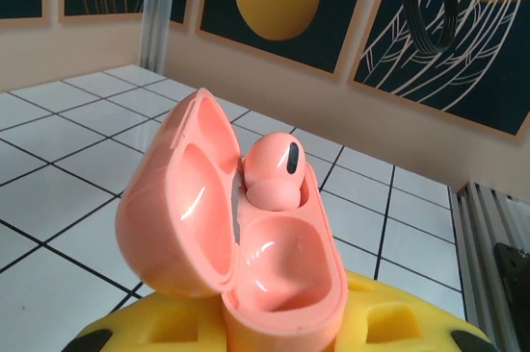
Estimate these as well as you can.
- Turning the picture a quarter turn counterclockwise, is the lid then above or below the earbud at column 275, row 163?
= below
- Nudging the lid so it sits further from the image's vertical centre line means moving it which way, left or right?
= left
- If a background remover erased everything farther away than the nearer of the lid and the earbud at column 275, row 163, would the lid be erased?
= no
- By the rule that equal-sized things look smaller with distance, which of two equal-sized objects at these positions would seem smallest, the earbud at column 275, row 163 or the lid?
= the earbud
